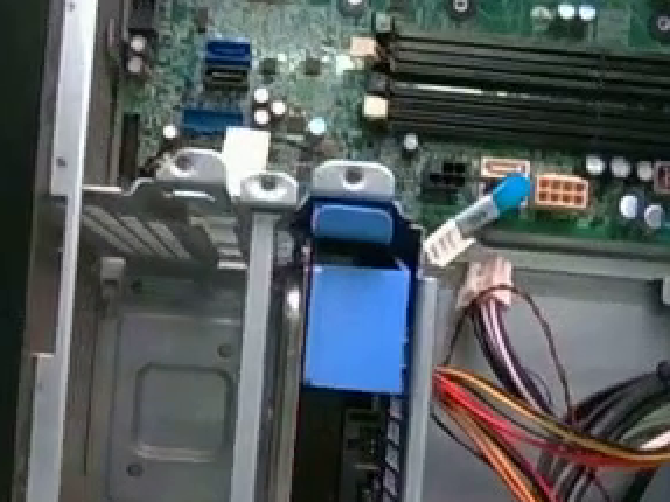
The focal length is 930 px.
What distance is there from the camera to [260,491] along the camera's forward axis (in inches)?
7.86

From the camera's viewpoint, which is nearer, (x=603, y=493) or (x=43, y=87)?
(x=43, y=87)

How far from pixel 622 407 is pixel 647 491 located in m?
0.072

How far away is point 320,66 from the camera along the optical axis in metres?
0.349

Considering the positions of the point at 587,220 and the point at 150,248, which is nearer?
the point at 150,248

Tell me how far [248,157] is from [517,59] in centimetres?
12.0

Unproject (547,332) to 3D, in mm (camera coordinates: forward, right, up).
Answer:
(354, 80, -31)

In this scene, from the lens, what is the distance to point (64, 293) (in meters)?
0.185

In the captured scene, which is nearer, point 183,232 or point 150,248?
point 183,232

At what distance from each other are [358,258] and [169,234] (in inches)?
3.46

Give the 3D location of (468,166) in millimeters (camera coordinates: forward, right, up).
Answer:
(339, 47, 29)

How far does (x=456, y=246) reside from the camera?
0.980ft

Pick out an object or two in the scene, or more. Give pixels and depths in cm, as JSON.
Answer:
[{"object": "disk", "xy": [353, 330], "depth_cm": 19.8}, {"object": "grey metal drive cage", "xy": [143, 412], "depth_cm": 34.5}]

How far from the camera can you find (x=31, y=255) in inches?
7.10

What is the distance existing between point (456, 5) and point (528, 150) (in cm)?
5.9

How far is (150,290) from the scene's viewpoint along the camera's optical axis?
0.350 m

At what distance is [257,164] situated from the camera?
28.3 cm

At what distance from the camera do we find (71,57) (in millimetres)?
191
